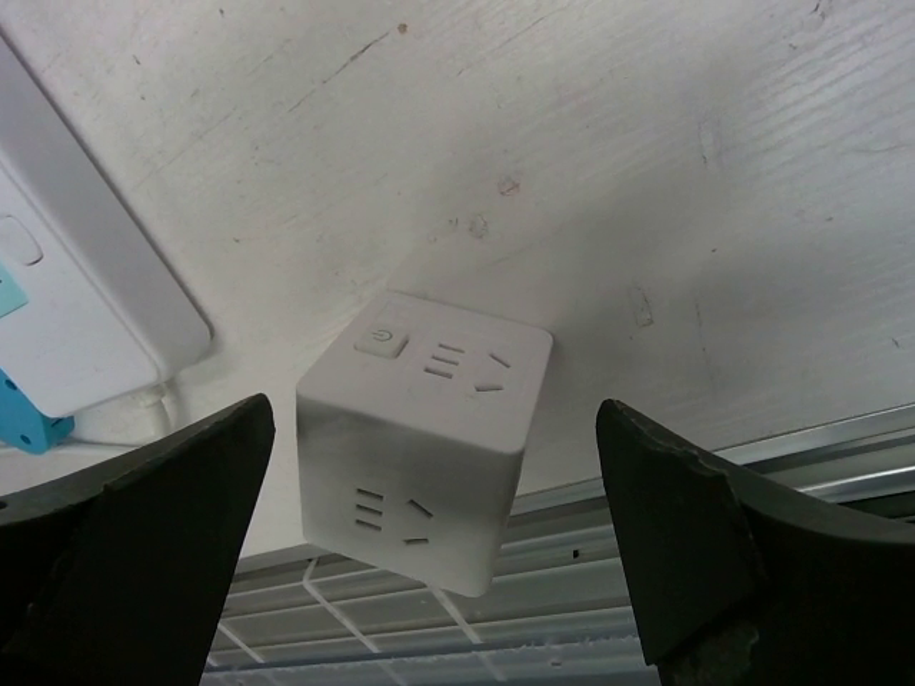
lateral move to align with the blue plug ... Left 196 millimetres
fingertips → the white cube adapter at (418, 403) ... 12 millimetres
remaining TCP advance to the blue plug ... 52 millimetres
